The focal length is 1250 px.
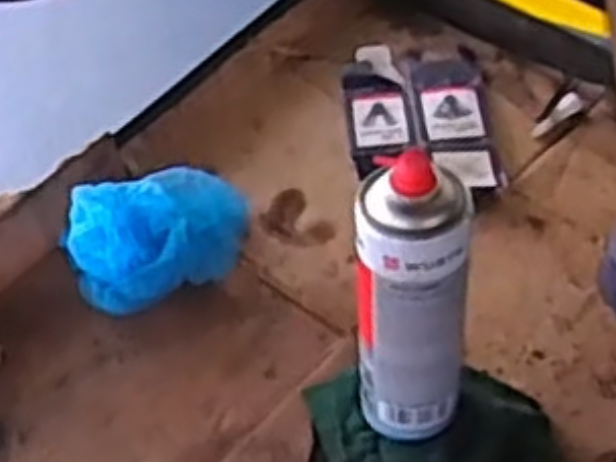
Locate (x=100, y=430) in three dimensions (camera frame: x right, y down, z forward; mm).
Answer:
(-145, 140, 857)

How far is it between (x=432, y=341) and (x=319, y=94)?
345 mm

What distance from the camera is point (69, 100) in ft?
7.259

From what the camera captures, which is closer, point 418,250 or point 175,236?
point 418,250

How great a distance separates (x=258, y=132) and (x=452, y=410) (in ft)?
1.038

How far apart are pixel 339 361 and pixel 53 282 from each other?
0.740 ft

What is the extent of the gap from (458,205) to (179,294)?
28.9 centimetres

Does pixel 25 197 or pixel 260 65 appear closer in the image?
pixel 25 197

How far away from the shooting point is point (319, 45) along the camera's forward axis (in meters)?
1.095

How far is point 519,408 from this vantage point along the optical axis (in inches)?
33.25

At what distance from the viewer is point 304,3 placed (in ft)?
3.637

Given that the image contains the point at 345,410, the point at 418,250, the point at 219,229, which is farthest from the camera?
the point at 219,229

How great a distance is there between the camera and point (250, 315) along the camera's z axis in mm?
921

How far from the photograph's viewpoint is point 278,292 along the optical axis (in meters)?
0.934

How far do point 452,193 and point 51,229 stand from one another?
0.360m

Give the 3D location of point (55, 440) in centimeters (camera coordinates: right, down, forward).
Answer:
(-17.5, 14.6, 85.0)

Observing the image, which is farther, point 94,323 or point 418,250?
point 94,323

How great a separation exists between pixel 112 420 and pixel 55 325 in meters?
0.096

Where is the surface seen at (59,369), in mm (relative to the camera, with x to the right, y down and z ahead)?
(-180, 101, 892)

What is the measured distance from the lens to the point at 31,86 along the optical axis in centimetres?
225.4

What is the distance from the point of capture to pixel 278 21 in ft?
3.628

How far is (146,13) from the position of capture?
228.2cm

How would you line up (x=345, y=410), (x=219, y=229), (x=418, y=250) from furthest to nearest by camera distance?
(x=219, y=229) > (x=345, y=410) > (x=418, y=250)
